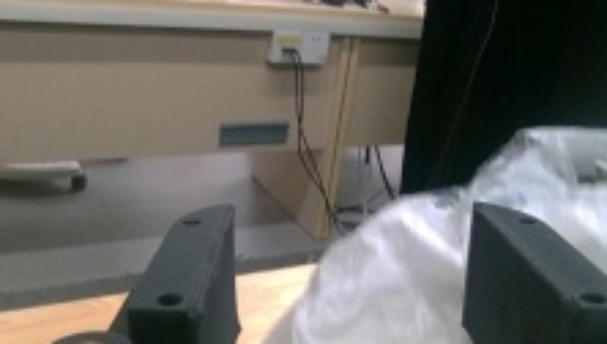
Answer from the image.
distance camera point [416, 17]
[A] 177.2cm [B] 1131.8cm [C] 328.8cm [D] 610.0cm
[A]
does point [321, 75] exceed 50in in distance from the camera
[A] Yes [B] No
[A]
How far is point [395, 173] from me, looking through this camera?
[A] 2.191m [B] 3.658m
[A]
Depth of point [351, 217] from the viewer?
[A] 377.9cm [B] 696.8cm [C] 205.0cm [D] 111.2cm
[C]
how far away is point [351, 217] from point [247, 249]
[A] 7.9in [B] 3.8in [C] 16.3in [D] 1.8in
[C]
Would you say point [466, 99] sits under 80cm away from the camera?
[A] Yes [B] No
[B]
